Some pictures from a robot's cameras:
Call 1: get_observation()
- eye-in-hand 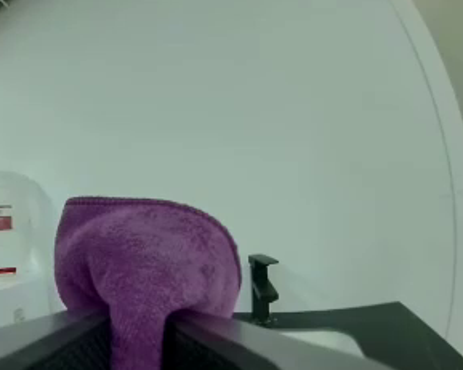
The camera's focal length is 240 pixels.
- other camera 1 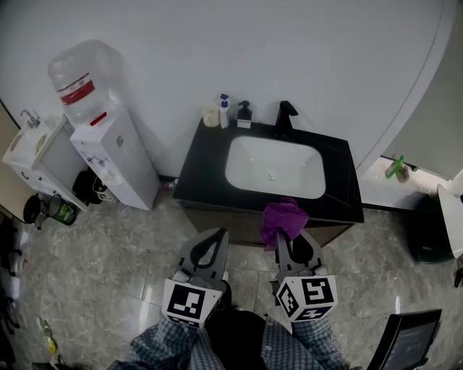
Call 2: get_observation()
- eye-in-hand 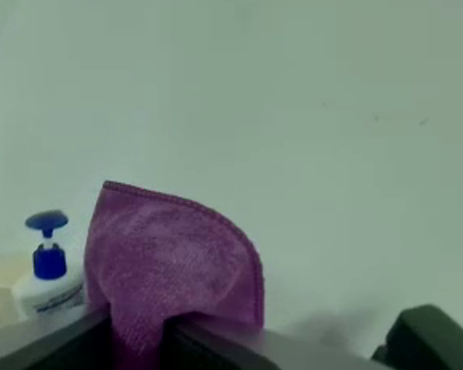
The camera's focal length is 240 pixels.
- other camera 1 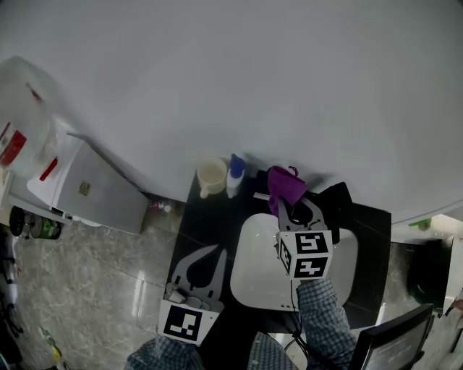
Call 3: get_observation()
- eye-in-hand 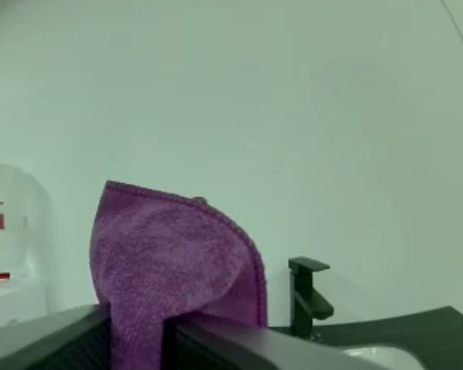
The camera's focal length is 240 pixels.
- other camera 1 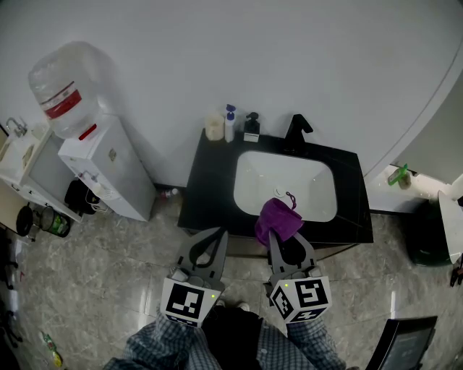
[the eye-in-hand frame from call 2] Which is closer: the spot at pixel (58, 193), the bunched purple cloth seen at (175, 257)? The bunched purple cloth seen at (175, 257)
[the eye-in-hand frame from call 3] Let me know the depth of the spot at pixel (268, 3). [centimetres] 66 cm
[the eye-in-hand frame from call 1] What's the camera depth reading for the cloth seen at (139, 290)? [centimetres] 9 cm
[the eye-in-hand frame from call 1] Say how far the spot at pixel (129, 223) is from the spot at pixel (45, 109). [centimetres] 118 cm
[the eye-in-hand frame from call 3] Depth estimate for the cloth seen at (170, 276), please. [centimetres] 9 cm
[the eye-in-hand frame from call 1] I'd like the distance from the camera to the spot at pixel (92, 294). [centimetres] 9 cm
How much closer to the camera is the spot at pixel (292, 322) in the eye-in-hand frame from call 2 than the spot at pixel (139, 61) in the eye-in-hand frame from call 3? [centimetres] 52 cm
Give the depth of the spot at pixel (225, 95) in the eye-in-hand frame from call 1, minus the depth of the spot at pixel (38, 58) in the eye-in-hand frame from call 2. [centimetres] 59 cm
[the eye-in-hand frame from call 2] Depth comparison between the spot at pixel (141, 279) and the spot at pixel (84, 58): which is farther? The spot at pixel (84, 58)
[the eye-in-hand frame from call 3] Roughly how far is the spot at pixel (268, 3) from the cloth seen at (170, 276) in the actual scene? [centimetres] 82 cm
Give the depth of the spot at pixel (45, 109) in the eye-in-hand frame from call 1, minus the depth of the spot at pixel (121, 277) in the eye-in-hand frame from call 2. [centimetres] 79 cm
